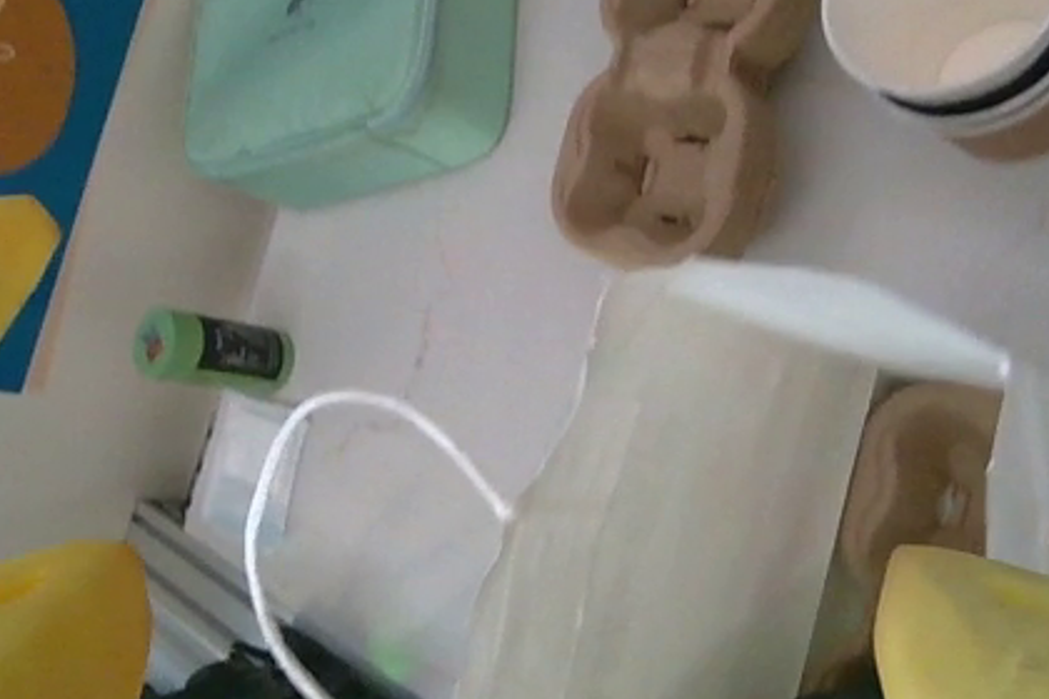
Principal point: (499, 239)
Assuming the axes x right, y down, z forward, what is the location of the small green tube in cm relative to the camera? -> [-20.2, 8.0, 68.8]
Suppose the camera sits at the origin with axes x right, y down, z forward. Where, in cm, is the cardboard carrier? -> [18.9, 10.1, 43.1]
